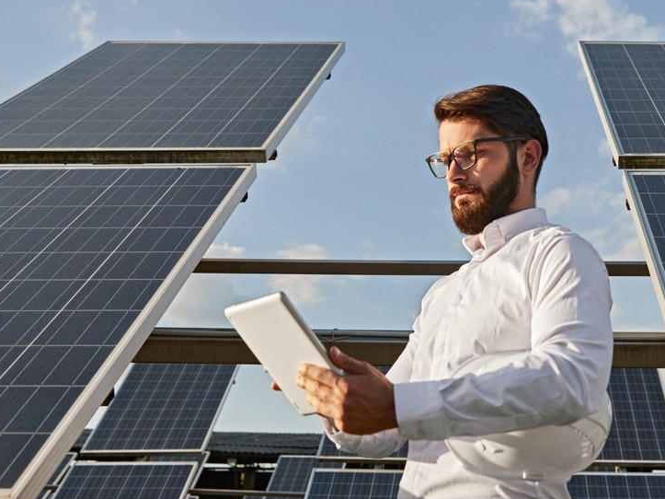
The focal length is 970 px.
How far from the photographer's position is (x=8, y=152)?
9.03 m

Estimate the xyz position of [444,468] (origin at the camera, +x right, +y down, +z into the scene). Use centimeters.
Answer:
(28, 54, 240)

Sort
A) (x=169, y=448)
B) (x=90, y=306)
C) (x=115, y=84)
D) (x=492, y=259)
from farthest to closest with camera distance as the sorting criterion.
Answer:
(x=169, y=448), (x=115, y=84), (x=90, y=306), (x=492, y=259)

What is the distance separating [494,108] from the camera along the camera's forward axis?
2606 mm

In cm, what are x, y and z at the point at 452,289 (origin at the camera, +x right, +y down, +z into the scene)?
(35, 12, 279)

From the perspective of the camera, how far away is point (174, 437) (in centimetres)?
1369

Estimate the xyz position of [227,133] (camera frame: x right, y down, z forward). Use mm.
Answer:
(-855, -999, 8534)

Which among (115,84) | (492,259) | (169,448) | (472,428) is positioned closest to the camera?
(472,428)

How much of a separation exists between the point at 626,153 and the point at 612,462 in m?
5.68

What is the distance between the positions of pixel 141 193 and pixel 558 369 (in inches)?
240

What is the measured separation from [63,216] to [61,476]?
8.48m

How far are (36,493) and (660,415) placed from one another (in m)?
9.52

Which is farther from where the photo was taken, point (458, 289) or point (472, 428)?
point (458, 289)

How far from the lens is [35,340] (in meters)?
5.92

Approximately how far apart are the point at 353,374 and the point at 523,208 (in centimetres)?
81

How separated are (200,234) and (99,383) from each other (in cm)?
163

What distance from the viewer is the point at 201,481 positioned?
20348 millimetres

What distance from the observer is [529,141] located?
2.66m

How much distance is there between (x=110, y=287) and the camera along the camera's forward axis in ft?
20.9

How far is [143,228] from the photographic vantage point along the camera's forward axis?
703cm

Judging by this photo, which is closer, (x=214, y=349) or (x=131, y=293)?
(x=131, y=293)

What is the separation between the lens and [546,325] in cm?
215

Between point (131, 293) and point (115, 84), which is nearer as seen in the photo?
point (131, 293)
